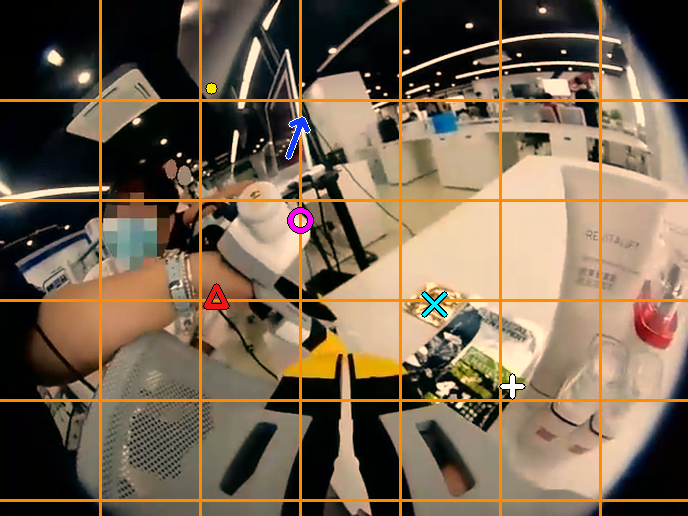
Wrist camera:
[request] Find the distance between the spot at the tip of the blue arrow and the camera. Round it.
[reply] around 0.34 m
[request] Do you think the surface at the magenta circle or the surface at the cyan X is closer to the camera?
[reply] the surface at the magenta circle
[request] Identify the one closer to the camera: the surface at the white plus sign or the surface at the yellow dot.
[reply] the surface at the white plus sign
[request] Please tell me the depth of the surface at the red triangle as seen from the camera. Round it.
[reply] around 0.19 m
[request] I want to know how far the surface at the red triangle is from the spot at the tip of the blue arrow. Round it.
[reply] around 0.31 m
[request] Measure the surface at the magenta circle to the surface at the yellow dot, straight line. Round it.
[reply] around 0.75 m
